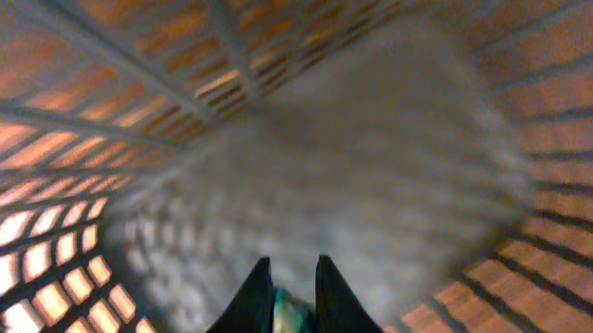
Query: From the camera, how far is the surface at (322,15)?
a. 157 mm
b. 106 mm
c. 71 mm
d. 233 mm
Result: a
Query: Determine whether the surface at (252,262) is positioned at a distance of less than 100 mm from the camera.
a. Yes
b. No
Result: b
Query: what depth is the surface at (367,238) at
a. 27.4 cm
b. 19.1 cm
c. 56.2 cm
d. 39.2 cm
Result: a
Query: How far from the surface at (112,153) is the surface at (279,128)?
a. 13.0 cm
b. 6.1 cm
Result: a
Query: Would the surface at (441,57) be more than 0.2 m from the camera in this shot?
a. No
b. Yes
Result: b
